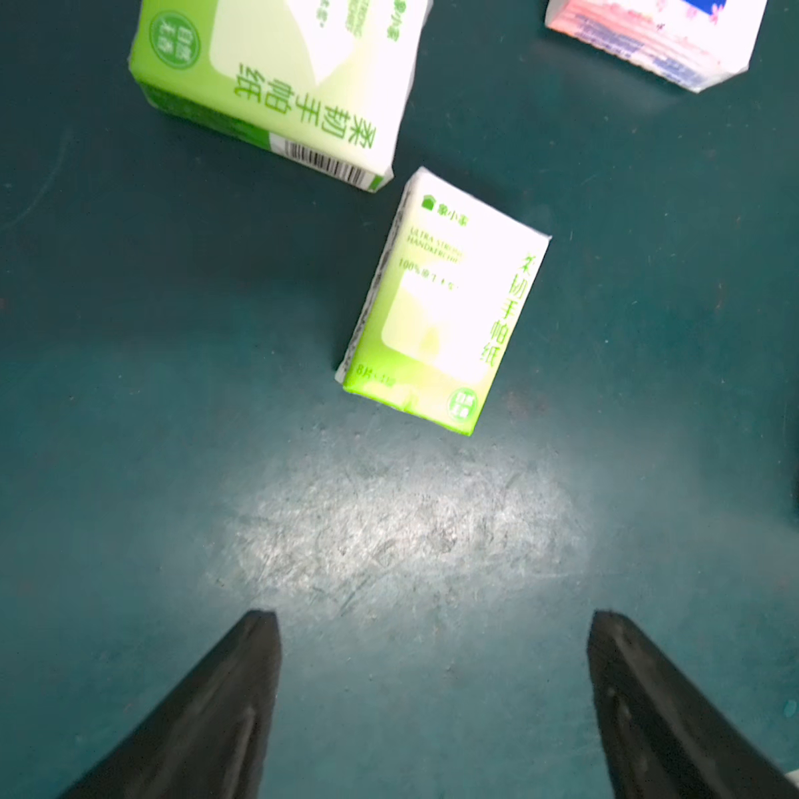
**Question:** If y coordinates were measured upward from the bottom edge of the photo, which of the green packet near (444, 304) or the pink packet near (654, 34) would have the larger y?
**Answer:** the pink packet

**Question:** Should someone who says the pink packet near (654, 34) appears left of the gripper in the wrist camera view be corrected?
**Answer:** yes

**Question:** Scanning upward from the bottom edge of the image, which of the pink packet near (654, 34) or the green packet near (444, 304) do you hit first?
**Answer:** the green packet

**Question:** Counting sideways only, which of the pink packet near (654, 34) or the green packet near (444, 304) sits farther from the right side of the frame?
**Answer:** the green packet

